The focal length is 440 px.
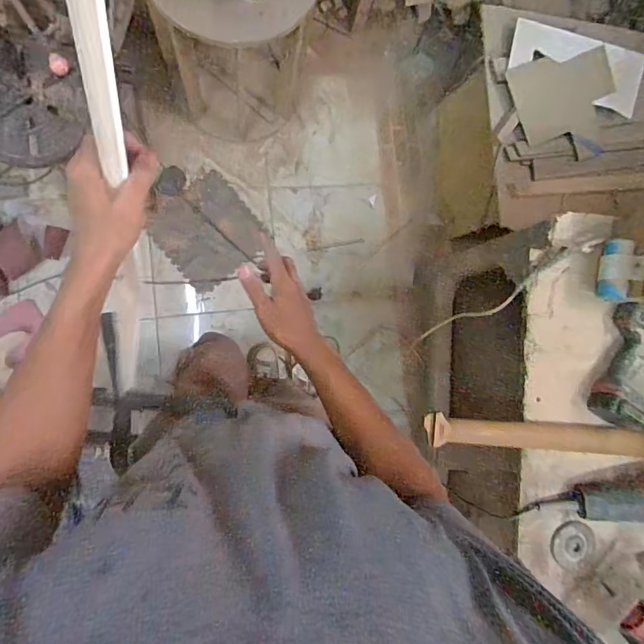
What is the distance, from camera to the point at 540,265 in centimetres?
82.3

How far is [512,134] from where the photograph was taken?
1180mm

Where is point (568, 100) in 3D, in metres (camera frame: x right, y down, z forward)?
(0.727, -0.653, 1.291)

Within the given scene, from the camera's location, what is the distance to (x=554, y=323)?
31.88 inches

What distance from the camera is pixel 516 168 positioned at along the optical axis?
117.4 cm

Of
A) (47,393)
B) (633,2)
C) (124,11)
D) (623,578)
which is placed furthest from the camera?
(633,2)

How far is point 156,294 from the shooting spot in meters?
1.377

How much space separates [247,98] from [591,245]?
42.05 inches

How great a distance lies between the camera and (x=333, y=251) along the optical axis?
1.409 m

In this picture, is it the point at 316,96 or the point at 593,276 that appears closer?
the point at 593,276

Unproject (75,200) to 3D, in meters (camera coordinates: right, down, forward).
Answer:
(-0.227, -0.112, 0.404)

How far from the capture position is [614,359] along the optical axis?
0.800 meters

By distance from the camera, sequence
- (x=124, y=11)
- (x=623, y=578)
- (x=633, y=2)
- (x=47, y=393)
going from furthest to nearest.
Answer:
(x=633, y=2)
(x=124, y=11)
(x=623, y=578)
(x=47, y=393)

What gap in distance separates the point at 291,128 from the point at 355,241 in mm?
419

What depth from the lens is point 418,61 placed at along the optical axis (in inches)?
55.42

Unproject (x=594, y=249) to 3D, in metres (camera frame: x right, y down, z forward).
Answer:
(0.493, -0.131, 0.793)

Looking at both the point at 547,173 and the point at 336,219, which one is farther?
the point at 336,219

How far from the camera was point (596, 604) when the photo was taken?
2.506ft

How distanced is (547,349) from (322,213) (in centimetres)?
87.7

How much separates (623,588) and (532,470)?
9.22 inches

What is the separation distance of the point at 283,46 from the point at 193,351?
0.782 metres

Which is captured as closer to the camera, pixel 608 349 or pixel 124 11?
pixel 608 349

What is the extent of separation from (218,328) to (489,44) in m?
1.127
